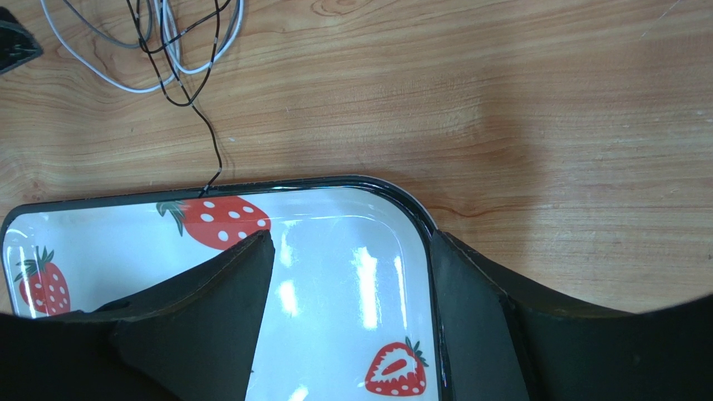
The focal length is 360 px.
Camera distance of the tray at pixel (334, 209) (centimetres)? 18.7cm
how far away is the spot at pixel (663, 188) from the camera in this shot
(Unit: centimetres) 14.2cm
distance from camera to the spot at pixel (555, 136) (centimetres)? 15.4cm
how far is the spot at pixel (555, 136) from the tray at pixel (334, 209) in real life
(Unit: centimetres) 10.7cm
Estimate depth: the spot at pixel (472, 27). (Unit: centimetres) 15.9cm
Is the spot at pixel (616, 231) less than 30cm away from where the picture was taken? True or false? true
